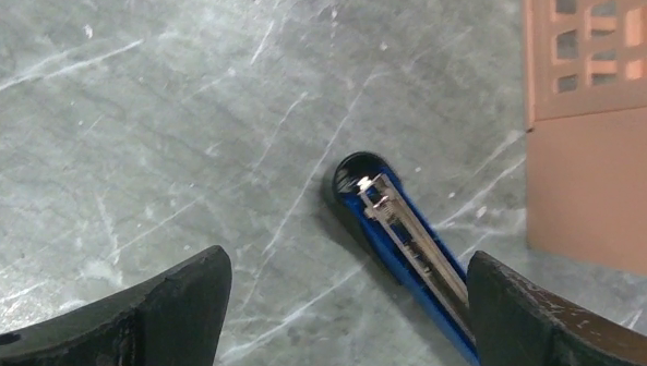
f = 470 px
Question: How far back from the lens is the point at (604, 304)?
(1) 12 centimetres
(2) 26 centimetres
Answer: (2) 26 centimetres

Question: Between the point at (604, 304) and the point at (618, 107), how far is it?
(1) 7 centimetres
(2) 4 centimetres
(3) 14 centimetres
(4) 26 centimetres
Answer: (3) 14 centimetres

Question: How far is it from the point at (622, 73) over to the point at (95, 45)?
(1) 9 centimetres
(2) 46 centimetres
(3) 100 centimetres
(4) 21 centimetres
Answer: (4) 21 centimetres

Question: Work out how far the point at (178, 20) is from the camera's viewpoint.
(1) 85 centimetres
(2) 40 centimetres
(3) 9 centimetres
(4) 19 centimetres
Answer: (4) 19 centimetres

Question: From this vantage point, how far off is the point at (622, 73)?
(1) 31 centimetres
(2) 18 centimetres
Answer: (2) 18 centimetres

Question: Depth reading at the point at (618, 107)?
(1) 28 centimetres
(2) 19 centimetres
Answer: (2) 19 centimetres

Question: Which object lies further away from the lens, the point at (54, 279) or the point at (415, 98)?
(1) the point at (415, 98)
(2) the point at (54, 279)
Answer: (1) the point at (415, 98)

